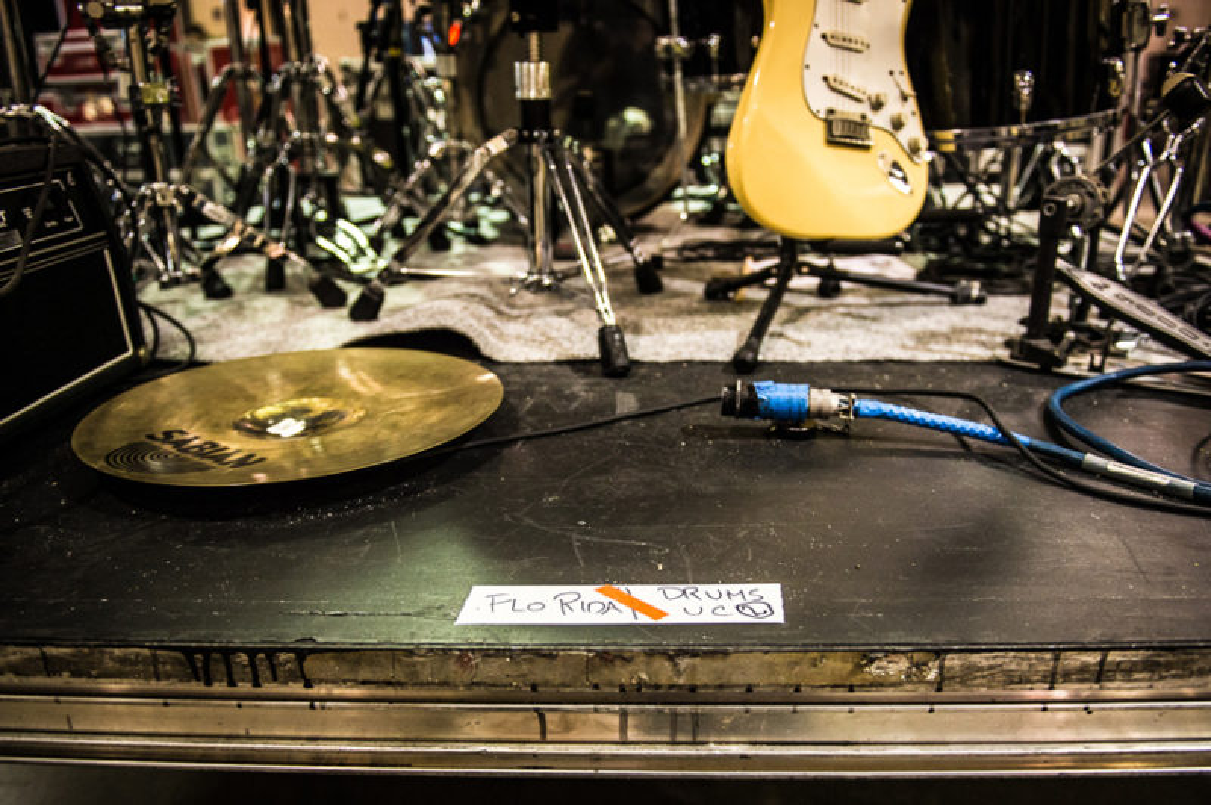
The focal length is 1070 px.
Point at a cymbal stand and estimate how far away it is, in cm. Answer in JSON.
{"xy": [544, 191], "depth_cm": 143.2}
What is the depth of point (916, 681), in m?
0.808
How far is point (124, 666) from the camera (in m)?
0.821
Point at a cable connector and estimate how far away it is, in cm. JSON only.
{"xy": [783, 401], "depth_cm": 107.5}
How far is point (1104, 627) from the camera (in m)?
0.813
